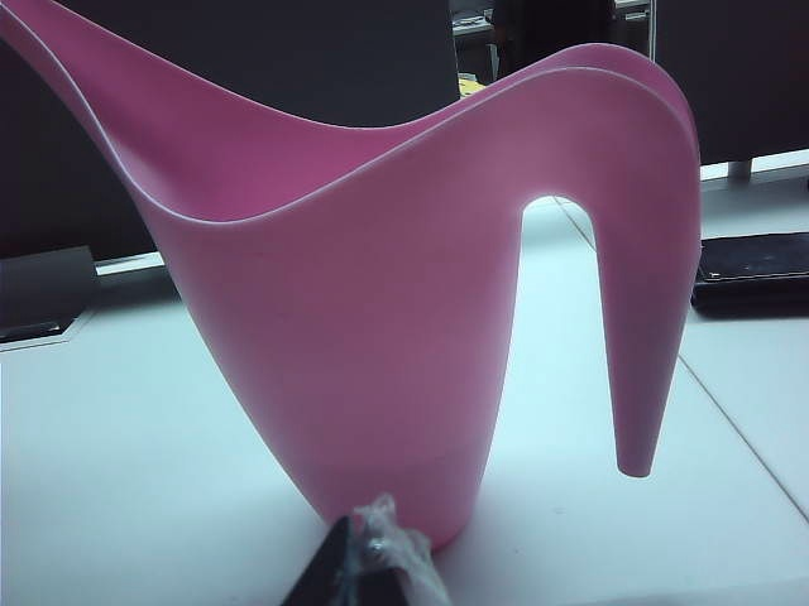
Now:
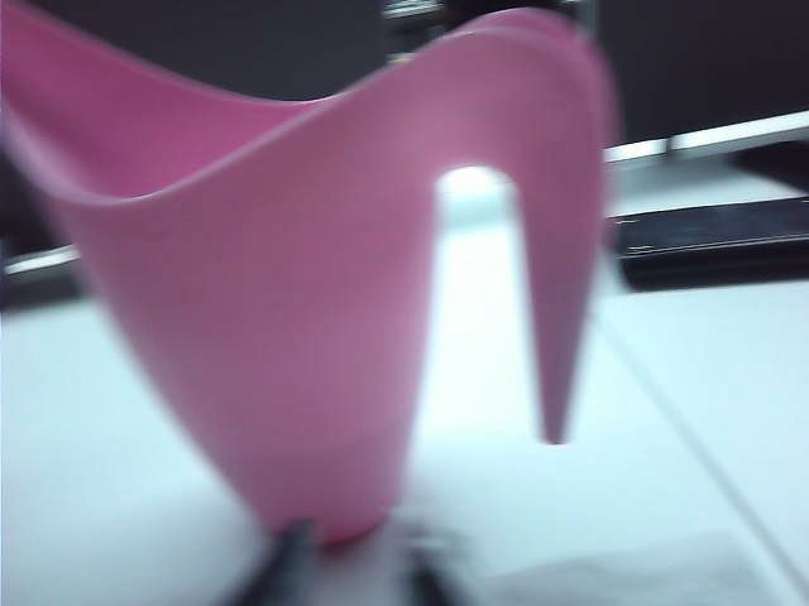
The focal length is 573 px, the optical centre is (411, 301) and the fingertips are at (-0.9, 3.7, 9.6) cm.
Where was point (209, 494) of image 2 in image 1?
[288, 494]
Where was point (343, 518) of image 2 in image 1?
[419, 530]
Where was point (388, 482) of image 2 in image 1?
[463, 500]
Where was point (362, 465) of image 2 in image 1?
[442, 480]
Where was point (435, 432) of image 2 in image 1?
[506, 450]
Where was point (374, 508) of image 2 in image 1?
[449, 524]
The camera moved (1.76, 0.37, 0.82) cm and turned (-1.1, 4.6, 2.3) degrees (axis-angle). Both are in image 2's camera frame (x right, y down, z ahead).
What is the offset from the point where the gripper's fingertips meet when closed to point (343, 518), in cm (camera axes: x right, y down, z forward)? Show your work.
Match in image 1: (419, 530)
Lens distortion: small
Without the rotation = (419, 530) rotated by (1.1, -4.6, -2.3) degrees = (382, 518)
Disparity in x = 382 - 343 = 39 px
Pixels from centre = 382 - 411 = -29 px
Depth = (focal length * move right - pixels from centre * move ahead) / disparity = (573 * 1.76 - (-29) * 0.82) / 39 = (1008.48 - (-23.78)) / 39 = 1032.26 / 39 = 26.5 cm
Right of the camera = (x - centre x) * depth / focal length = (343 - 411) * 26.5 / 573 = -3.1 cm
Down from the camera = (y - centre y) * depth / focal length = (518 - 301) * 26.5 / 573 = 10.0 cm
Offset = (right, down, depth) - fingertips = (-3.1, 10.0, 26.5) - (-0.9, 3.7, 9.6) = (-2.2, 6.3, 16.9) cm
Would the fingertips close on that exact spot? no
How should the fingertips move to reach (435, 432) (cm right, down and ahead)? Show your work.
Match in image 1: (506, 450)
Lens distortion: small
Without the rotation = (506, 450) rotated by (1.1, -4.6, -2.3) degrees = (465, 434)
Disparity in x = 465 - 435 = 30 px
Pixels from centre = 465 - 411 = 54 px
Depth = (focal length * move right - pixels from centre * move ahead) / disparity = (573 * 1.76 - 54 * 0.82) / 30 = (1008.48 - 44.28) / 30 = 964.2 / 30 = 32.1 cm
Right of the camera = (x - centre x) * depth / focal length = (435 - 411) * 32.1 / 573 = 1.3 cm
Down from the camera = (y - centre y) * depth / focal length = (432 - 301) * 32.1 / 573 = 7.3 cm
Offset = (right, down, depth) - fingertips = (1.3, 7.3, 32.1) - (-0.9, 3.7, 9.6) = (2.2, 3.6, 22.5) cm
Would the fingertips close on that exact spot? no
